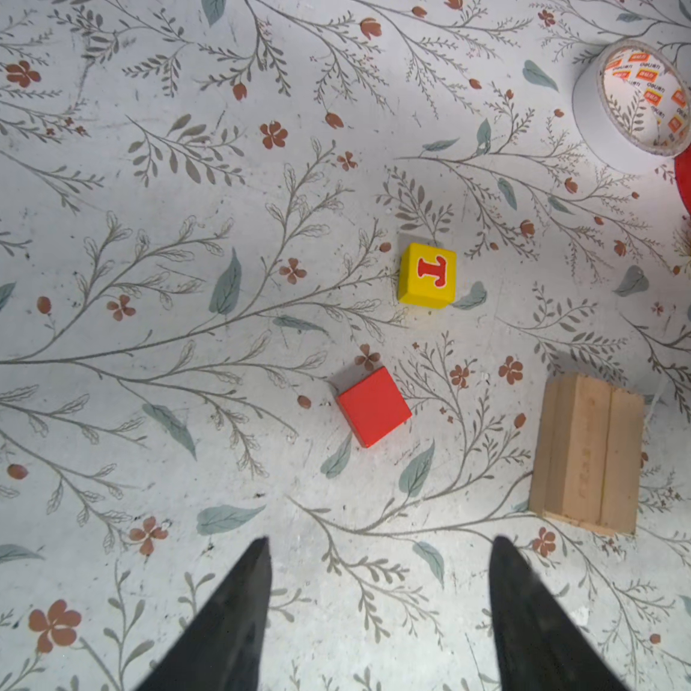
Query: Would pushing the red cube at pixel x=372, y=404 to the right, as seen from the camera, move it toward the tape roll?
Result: yes
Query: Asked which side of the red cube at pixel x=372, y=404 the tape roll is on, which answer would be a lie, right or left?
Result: left
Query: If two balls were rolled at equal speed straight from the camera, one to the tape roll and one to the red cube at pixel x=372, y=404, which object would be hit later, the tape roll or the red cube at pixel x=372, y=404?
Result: the tape roll
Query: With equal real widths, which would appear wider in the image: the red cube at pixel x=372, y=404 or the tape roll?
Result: the red cube
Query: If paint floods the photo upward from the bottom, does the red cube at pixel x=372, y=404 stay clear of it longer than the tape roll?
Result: no
